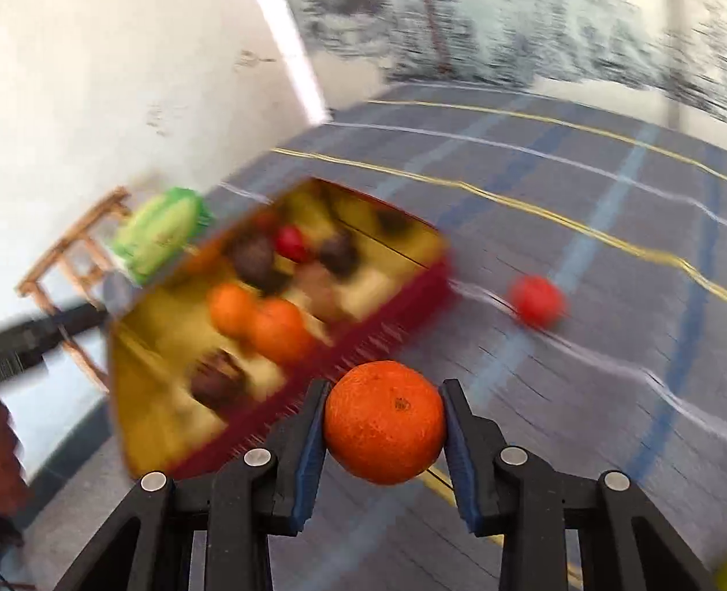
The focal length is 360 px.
Point (111, 432) is it farther from camera than the tin @ (387, 334)? Answer in JSON.
Answer:
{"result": true}
Assess if point (649, 118) is at a larger distance from the camera than the red fruit @ (537, 299). Answer in JSON.
Answer:
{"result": true}
Would you say point (132, 209) or point (609, 251) is farther from the camera? Answer in JSON.
Answer:
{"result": "point (132, 209)"}
Which is further into the scene, point (584, 405) or point (361, 380)? Answer in JSON.
Answer:
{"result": "point (584, 405)"}
Checking: how far is point (164, 77) from my camera right now? (Unit: inches) Answer in JSON.
Answer:
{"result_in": 29.8}
If you measured straight from the tin @ (387, 334) to the red fruit @ (537, 299) with a ruler, what would you get? (Unit: inches) Answer in JSON.
Answer:
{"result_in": 3.5}
